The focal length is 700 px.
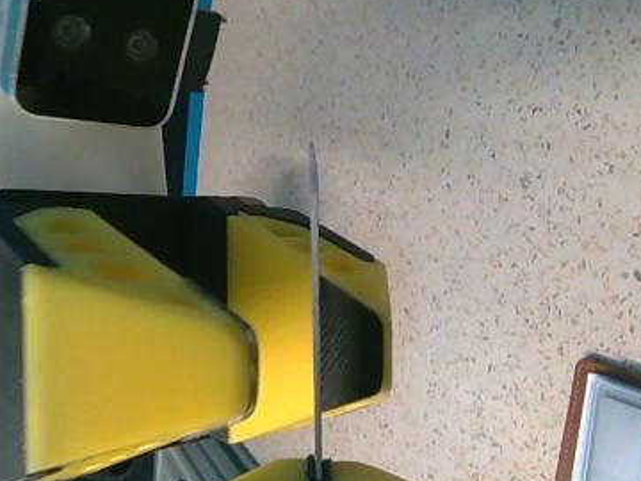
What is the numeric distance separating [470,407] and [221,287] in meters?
0.225

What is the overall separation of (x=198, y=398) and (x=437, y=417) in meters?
0.295

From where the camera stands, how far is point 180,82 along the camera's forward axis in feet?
0.618

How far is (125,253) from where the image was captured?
0.132 metres

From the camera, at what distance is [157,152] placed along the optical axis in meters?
0.191

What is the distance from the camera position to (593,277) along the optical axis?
295 mm

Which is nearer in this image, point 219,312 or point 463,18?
point 219,312

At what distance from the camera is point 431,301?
39.0cm

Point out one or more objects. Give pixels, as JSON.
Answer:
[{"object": "thin card", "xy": [316, 303]}]

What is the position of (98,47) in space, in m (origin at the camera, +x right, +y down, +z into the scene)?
(-0.055, -0.048, 0.171)

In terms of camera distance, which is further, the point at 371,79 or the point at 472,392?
the point at 371,79

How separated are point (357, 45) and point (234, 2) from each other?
0.757ft

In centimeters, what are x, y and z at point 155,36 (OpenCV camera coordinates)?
(-4.2, -5.2, 17.8)

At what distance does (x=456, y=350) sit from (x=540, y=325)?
6.2 centimetres

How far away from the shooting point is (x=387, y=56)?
42.7 cm

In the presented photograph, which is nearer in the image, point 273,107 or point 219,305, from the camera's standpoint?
point 219,305

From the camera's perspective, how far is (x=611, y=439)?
0.892 ft

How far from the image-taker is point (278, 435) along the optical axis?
549mm
